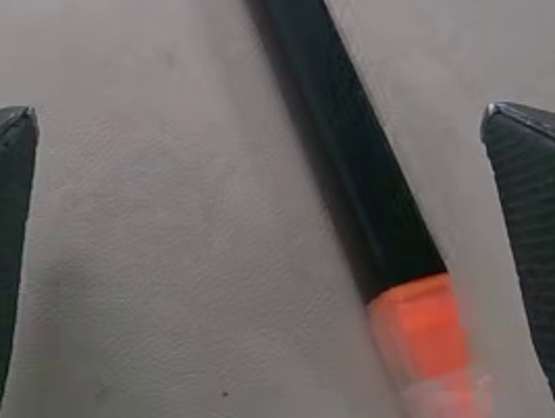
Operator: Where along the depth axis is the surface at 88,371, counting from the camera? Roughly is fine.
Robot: about 0.11 meters
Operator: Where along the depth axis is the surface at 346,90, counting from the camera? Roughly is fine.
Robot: about 0.12 meters
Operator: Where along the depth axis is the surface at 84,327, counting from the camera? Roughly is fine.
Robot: about 0.11 meters
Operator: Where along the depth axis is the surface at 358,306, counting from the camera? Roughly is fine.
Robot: about 0.12 meters
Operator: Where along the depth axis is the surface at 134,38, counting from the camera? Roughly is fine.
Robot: about 0.12 meters
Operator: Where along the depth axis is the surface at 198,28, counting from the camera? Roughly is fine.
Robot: about 0.13 meters
